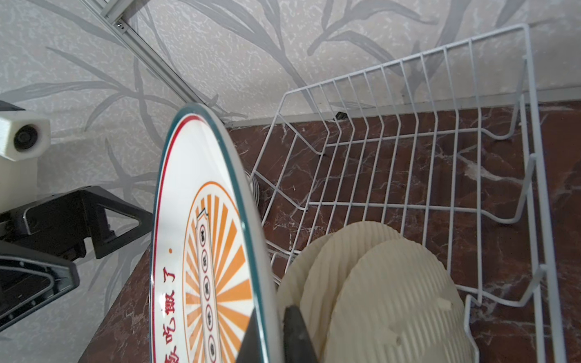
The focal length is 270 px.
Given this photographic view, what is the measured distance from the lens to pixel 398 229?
0.382m

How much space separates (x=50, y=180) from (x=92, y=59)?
288 millimetres

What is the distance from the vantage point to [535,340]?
269mm

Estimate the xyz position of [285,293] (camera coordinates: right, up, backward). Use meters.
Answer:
(-0.005, -0.085, -0.234)

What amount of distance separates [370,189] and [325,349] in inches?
10.65

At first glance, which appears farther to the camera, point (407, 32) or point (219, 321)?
point (407, 32)

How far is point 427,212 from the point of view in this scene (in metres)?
0.366

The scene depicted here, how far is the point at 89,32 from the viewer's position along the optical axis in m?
0.621

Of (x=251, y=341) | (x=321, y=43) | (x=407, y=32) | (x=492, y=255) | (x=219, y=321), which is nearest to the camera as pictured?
(x=251, y=341)

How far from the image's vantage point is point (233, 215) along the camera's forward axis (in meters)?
0.125

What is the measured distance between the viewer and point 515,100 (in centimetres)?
38.2

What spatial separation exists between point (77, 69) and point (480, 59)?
0.815 meters

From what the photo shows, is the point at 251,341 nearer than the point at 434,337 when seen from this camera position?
Yes

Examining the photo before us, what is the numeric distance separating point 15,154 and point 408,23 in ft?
1.527

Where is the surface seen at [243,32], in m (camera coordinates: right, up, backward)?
(-0.095, 0.278, -0.527)

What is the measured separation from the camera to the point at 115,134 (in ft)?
2.266

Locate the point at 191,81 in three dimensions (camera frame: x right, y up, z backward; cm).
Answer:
(-28.8, 26.8, -75.9)

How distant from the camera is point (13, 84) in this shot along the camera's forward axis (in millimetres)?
540

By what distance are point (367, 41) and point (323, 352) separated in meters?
0.415

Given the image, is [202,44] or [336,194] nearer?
[336,194]

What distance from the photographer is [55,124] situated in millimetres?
600

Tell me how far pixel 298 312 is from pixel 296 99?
585 millimetres

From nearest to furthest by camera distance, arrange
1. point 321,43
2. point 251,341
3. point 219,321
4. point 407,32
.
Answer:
point 251,341 → point 219,321 → point 407,32 → point 321,43
